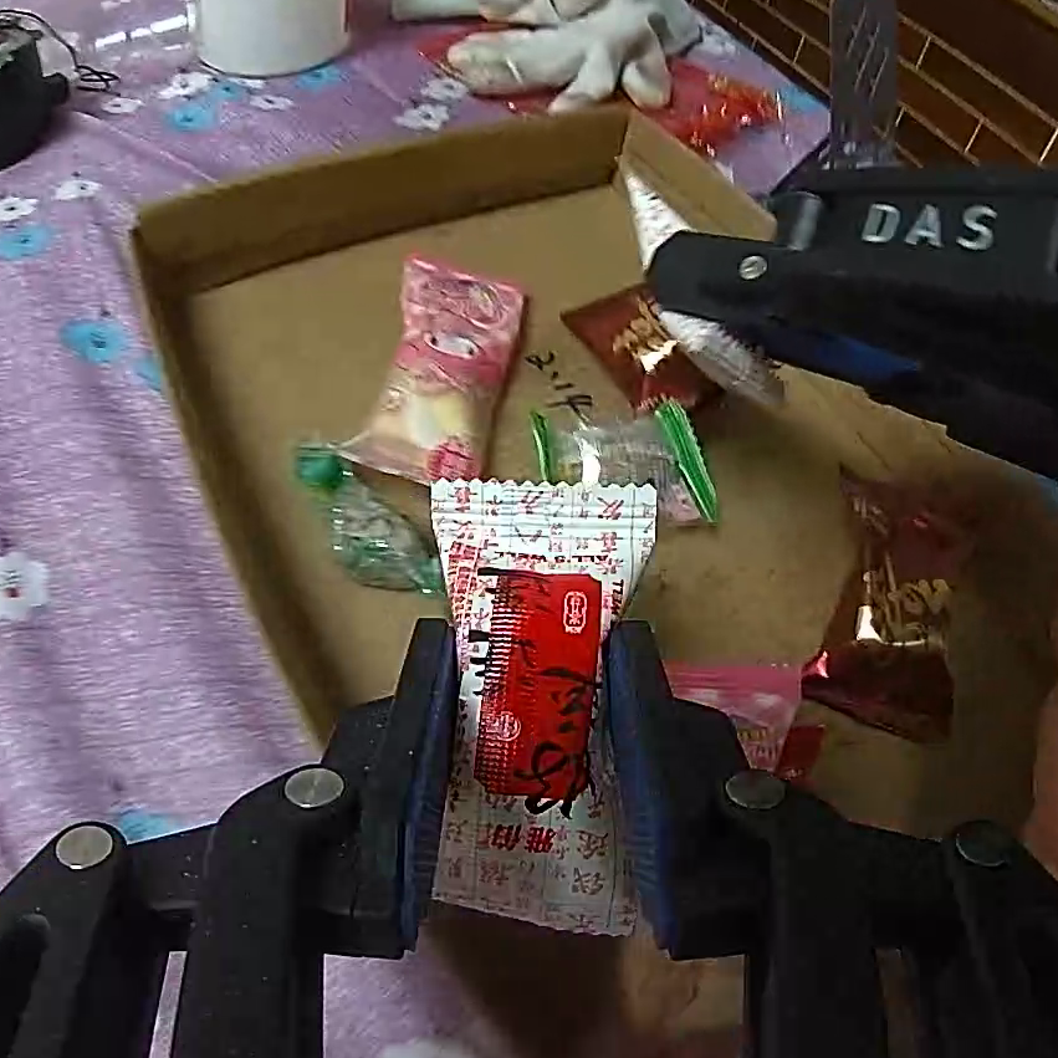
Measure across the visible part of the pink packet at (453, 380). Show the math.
Physical size: about 3.4 cm
Opposite edges: (393, 361), (503, 396)
Size in pixels = sqrt((503 - 393)^2 + (396 - 361)^2) = 115 px
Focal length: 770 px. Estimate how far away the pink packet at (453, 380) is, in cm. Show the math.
Depth = focal length * physical size / size in pixels = 770 * 3.4 / 115 = 22.8 cm
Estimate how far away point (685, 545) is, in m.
0.211
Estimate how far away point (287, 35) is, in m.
0.334
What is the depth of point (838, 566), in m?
0.215
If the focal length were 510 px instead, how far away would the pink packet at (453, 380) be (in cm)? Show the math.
Depth = focal length * physical size / size in pixels = 510 * 3.4 / 115 = 15.1 cm
